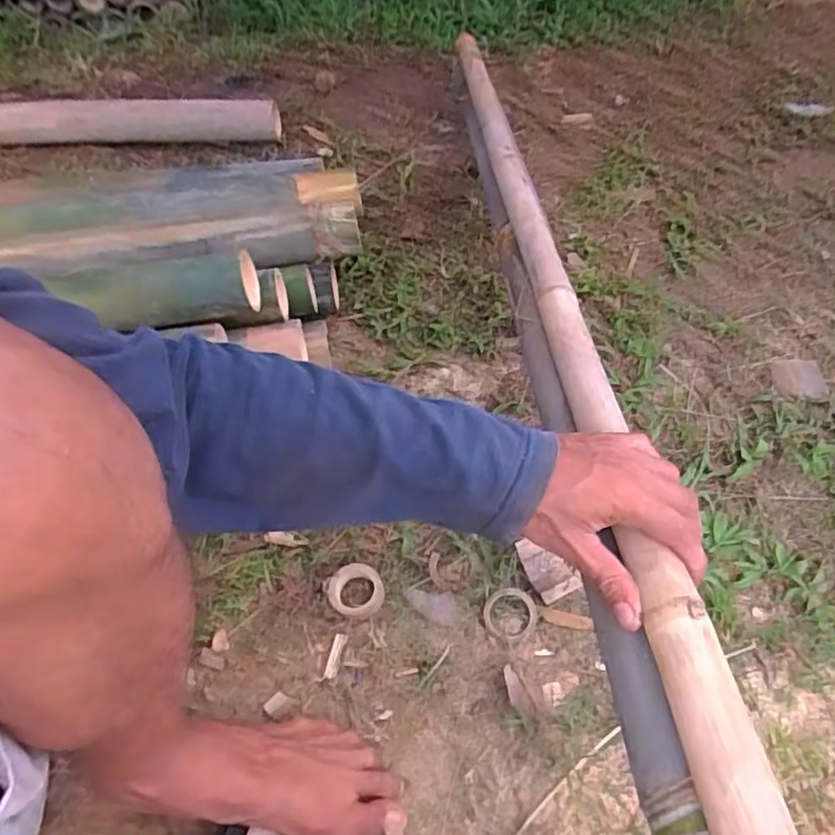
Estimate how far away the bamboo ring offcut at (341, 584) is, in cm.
67.1
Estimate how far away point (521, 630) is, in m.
0.644
